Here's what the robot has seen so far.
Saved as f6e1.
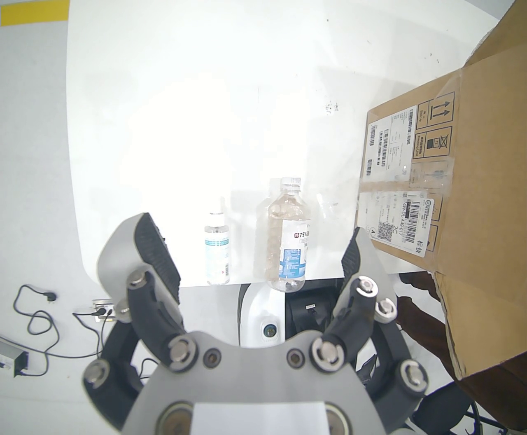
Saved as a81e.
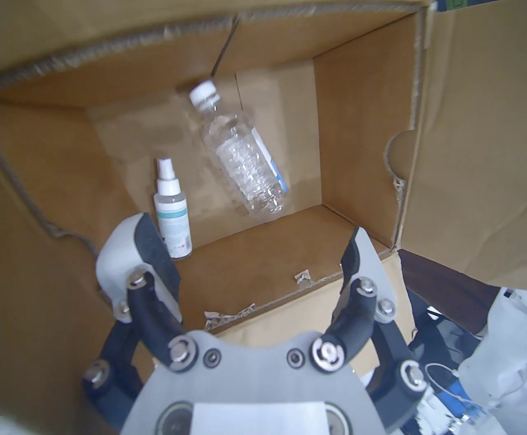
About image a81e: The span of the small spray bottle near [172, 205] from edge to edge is 39 mm.
